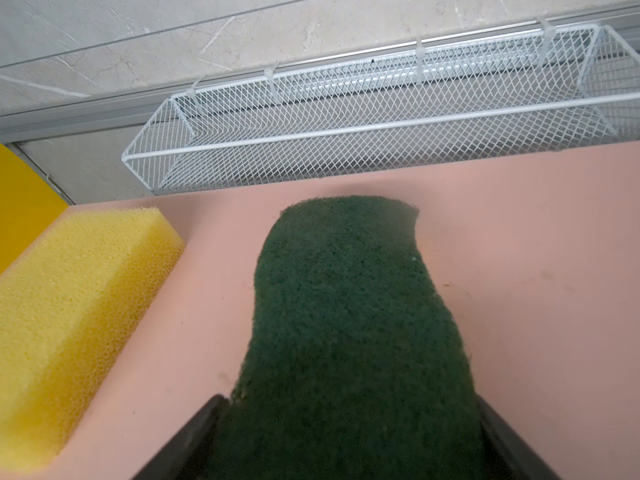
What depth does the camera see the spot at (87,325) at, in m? 0.142
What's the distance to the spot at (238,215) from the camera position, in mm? 204
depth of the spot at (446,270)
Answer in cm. 13.8
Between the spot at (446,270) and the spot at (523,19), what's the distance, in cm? 27.1
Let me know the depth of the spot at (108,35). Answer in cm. 35.9
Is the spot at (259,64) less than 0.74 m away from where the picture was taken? Yes.
